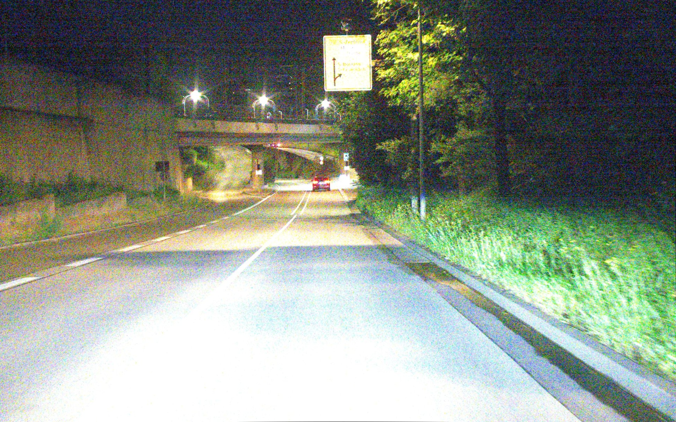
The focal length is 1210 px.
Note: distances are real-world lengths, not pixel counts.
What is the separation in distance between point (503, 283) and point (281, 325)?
4.41 meters

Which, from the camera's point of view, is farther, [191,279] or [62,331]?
[191,279]

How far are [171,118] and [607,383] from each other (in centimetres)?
7199

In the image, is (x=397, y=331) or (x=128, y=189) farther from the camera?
(x=128, y=189)

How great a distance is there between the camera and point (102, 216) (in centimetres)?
5137

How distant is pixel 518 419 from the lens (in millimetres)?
8088

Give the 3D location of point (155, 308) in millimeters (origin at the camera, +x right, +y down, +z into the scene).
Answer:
(-2314, 1295, 15456)

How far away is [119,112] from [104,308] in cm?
5048

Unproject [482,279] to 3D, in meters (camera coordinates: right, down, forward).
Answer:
(2.23, 1.11, 18.42)

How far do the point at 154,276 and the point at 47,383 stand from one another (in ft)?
38.0

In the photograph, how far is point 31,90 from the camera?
4874 centimetres

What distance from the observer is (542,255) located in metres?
18.2

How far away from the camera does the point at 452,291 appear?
706 inches

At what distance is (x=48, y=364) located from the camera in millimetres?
10476

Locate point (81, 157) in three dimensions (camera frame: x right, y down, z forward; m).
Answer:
(-11.85, -2.26, 56.16)

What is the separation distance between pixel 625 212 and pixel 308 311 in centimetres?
716

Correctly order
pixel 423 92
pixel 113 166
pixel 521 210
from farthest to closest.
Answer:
pixel 113 166
pixel 423 92
pixel 521 210

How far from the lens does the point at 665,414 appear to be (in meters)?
8.04

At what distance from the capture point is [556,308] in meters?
12.8

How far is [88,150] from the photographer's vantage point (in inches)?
2263

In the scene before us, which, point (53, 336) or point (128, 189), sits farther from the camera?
point (128, 189)

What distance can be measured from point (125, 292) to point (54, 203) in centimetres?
2511

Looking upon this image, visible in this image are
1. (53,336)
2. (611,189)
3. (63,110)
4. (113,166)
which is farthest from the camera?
(113,166)
